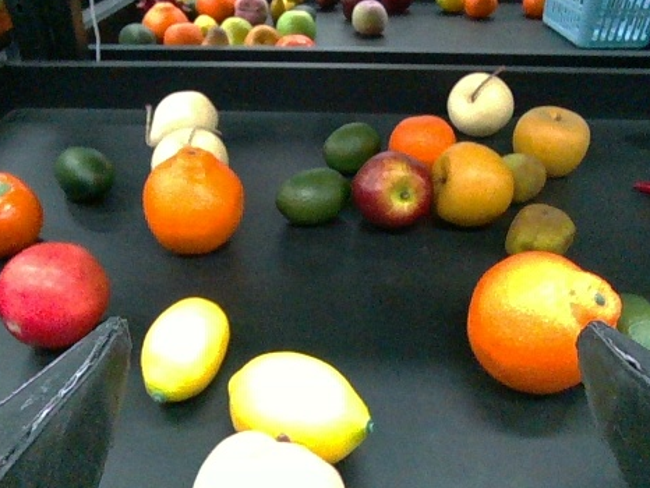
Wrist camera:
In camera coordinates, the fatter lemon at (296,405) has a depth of 343 mm.
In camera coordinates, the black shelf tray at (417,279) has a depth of 536 mm.
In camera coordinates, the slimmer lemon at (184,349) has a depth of 390 mm.
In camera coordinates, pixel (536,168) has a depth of 637 mm.
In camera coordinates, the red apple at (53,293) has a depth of 412 mm.
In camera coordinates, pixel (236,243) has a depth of 585 mm.
